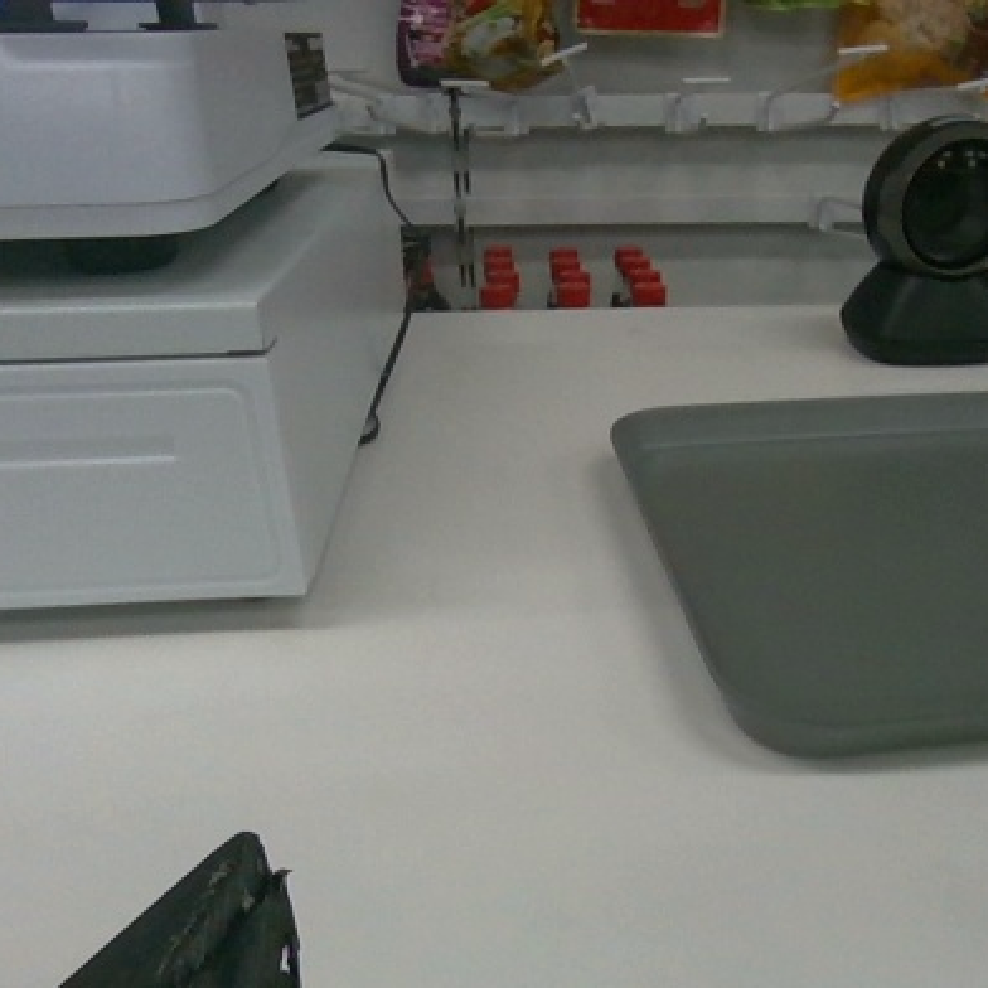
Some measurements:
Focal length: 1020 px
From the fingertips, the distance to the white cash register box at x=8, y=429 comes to 0.290 m.
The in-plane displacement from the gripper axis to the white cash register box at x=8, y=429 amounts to 0.184 m to the left and 0.035 m down.
